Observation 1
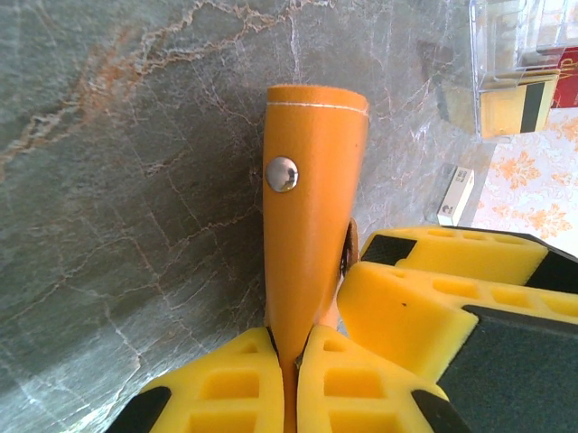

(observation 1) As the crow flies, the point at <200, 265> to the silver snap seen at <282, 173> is five centimetres.
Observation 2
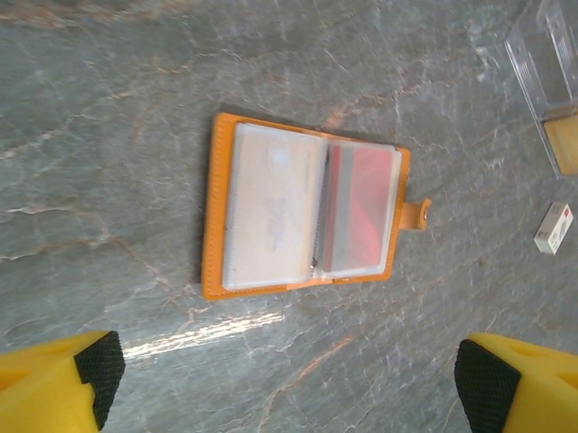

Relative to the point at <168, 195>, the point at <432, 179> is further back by eleven centimetres.
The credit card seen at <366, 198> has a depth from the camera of twenty-five centimetres.
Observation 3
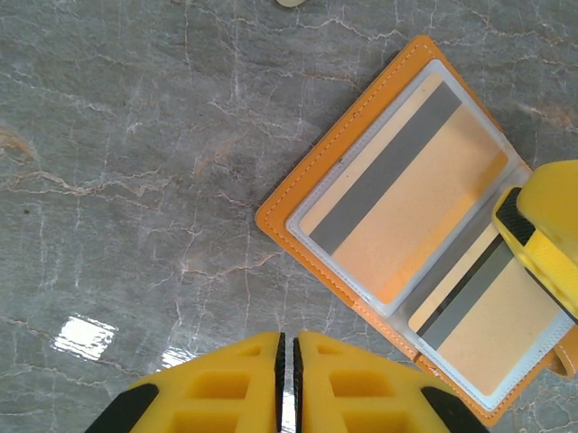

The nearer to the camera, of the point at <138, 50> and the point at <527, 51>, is the point at <138, 50>.
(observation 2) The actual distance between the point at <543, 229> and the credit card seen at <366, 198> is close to twenty-nine centimetres.
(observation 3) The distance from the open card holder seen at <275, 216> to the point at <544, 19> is sixteen centimetres.
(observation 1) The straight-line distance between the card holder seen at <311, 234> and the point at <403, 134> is sixteen centimetres.
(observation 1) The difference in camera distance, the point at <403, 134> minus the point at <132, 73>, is thirteen centimetres.
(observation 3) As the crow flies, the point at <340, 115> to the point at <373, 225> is five centimetres.
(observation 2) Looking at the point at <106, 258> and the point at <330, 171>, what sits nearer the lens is the point at <106, 258>.
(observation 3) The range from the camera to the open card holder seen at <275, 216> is fourteen centimetres.
